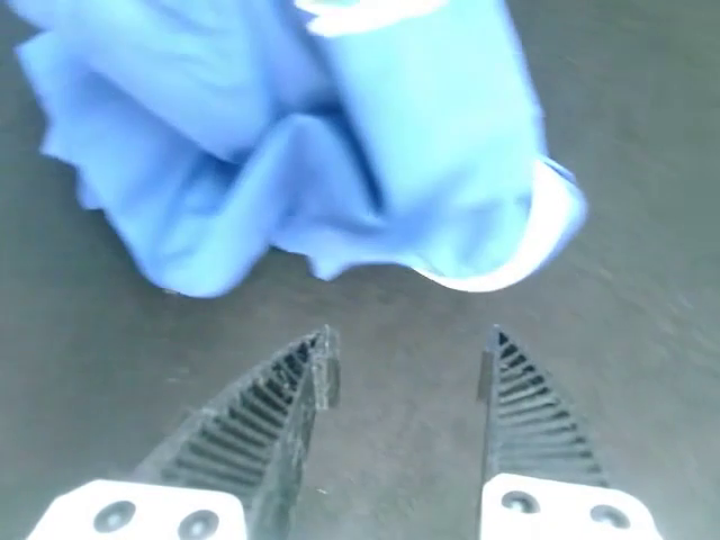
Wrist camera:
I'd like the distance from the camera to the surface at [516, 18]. 20.6 cm
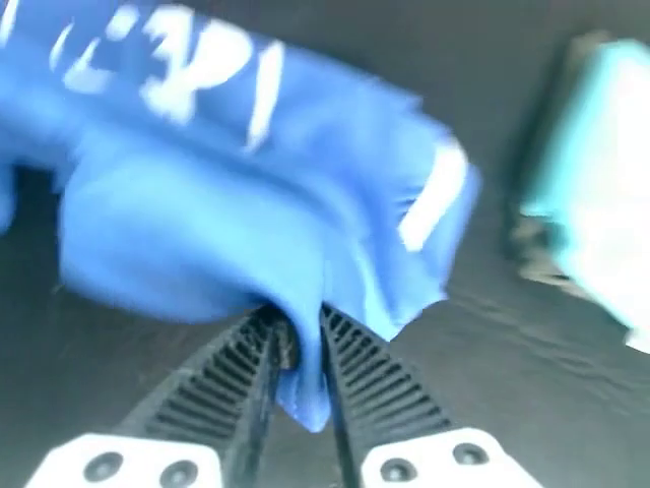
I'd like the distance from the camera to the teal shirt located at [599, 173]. 24.2 cm
